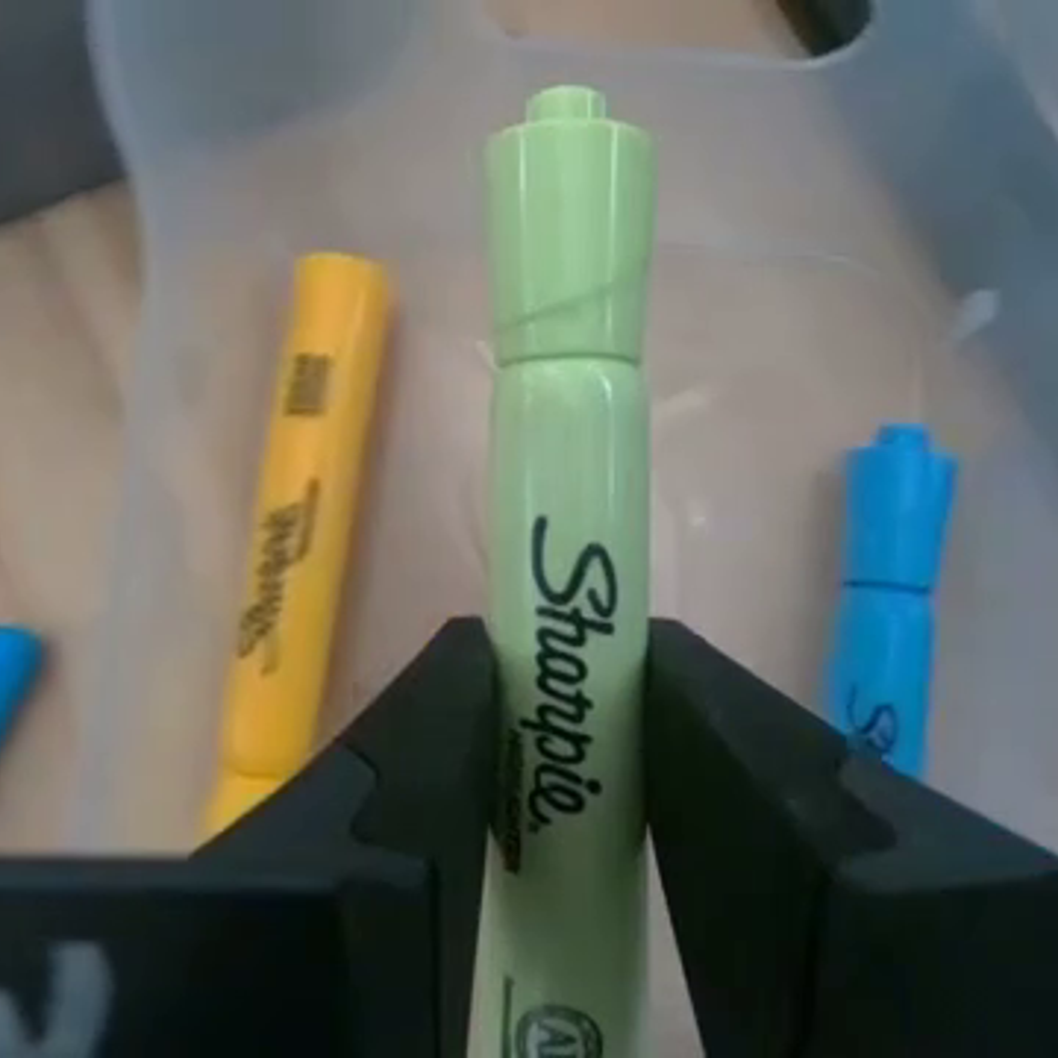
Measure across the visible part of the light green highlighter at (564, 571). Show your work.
True size: about 1.6 cm
Opposite edges: (489, 570), (648, 574)
Apparent size = sqrt((648 - 489)^2 + (574 - 570)^2) = 159 px
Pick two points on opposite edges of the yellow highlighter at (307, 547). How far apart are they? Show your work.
True size: about 1.8 cm
Opposite edges: (249, 538), (348, 555)
Apparent size = sqrt((348 - 249)^2 + (555 - 538)^2) = 100 px
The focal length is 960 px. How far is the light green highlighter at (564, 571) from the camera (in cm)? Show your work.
Distance = focal length * true size / apparent size = 960 * 1.6 / 159 = 9.7 cm
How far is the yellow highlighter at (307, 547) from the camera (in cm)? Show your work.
Distance = focal length * true size / apparent size = 960 * 1.8 / 100 = 17.3 cm
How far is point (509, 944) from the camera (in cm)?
9.5
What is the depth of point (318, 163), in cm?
19.8
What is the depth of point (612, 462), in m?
0.095
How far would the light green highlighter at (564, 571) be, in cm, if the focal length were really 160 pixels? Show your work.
Distance = focal length * true size / apparent size = 160 * 1.6 / 159 = 1.6 cm
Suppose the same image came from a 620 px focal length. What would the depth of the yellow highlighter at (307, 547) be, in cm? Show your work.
Distance = focal length * true size / apparent size = 620 * 1.8 / 100 = 11.2 cm
